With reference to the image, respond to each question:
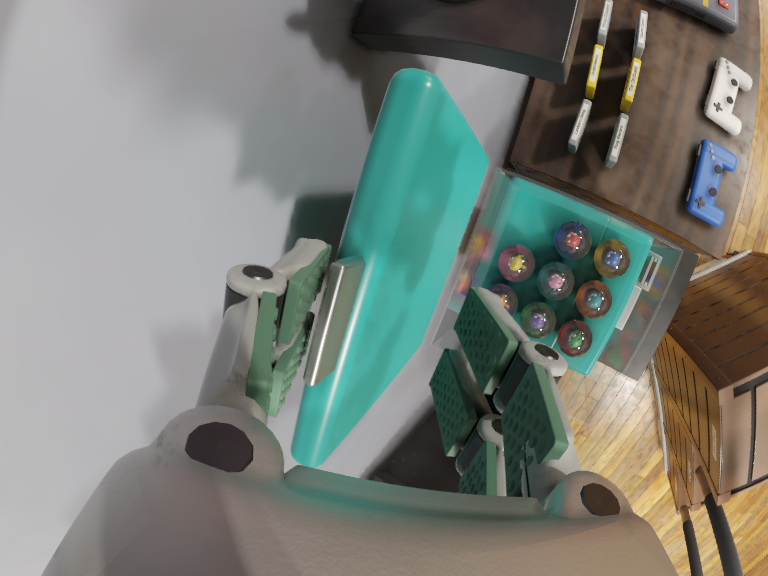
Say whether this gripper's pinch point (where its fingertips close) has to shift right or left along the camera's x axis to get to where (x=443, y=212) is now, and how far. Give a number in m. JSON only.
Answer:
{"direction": "right", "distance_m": 0.031}

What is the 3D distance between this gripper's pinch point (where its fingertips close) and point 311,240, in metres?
0.046

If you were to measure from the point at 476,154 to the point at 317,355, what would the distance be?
0.157m

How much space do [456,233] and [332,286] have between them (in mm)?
159

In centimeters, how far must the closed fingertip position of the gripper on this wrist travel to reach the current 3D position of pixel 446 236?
10.7

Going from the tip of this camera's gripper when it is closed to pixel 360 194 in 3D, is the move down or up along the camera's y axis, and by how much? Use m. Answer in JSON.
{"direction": "up", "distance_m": 0.051}

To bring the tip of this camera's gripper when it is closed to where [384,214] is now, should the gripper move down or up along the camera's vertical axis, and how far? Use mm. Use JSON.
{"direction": "up", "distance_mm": 44}

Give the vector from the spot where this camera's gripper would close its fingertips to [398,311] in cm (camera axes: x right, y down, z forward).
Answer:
(0.7, -0.7, 4.5)

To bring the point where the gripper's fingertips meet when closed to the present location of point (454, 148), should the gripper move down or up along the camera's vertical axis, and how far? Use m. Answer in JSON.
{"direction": "up", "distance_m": 0.082}

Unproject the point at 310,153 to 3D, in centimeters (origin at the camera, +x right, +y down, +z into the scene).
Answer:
(-4.6, -8.4, 20.2)

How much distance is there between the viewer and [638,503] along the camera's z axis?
109.3 cm

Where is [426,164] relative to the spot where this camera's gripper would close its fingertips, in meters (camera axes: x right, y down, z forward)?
(0.015, -0.064, -0.009)

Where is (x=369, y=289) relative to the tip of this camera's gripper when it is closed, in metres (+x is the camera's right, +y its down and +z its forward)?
(-0.005, -0.019, -0.003)

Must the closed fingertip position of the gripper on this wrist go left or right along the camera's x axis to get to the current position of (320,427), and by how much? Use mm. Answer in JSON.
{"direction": "left", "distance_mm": 29}

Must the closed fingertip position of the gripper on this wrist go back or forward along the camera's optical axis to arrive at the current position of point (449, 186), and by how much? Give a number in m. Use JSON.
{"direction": "forward", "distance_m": 0.038}

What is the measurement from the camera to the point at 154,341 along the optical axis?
0.157 m

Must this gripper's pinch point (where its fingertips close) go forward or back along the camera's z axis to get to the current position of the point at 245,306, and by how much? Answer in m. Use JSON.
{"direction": "back", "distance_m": 0.055}

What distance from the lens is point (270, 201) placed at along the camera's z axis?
0.193 meters

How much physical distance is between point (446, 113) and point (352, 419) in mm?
157

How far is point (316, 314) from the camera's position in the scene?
0.956ft
